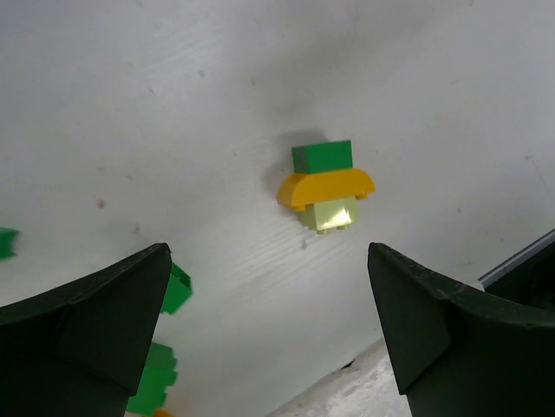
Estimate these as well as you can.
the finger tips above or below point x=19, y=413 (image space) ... Above.
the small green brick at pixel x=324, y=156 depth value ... 0.22 metres.
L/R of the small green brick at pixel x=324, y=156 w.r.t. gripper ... Right.
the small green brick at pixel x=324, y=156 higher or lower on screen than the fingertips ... Higher.
